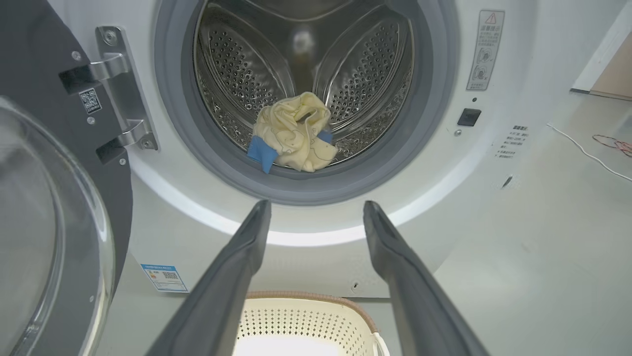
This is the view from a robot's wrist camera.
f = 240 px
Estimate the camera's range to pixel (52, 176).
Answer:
17.3 cm
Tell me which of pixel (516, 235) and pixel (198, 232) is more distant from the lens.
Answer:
Pixel (516, 235)
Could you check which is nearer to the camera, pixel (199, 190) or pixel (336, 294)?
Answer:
Pixel (199, 190)
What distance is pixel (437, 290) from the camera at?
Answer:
6.1 cm
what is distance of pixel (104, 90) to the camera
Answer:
22.4 cm
